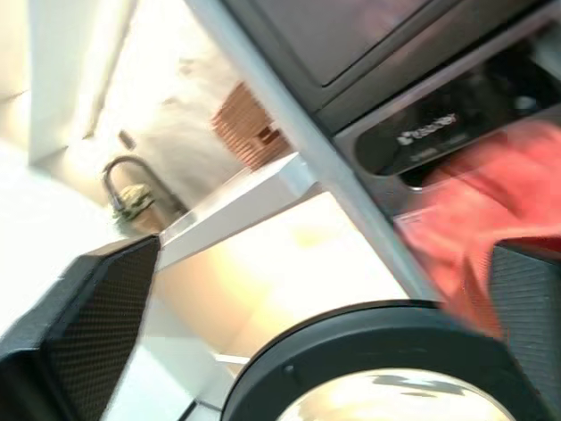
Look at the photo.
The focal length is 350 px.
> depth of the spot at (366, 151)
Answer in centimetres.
Its depth is about 35.6 centimetres.
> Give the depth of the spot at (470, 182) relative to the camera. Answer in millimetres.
Around 312 millimetres.
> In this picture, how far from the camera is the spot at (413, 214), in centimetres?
Depth: 36.8 centimetres.
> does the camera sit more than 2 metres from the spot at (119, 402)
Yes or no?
No
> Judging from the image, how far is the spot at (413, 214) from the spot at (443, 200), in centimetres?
roughly 3.8 centimetres
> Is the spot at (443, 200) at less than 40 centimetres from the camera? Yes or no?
Yes
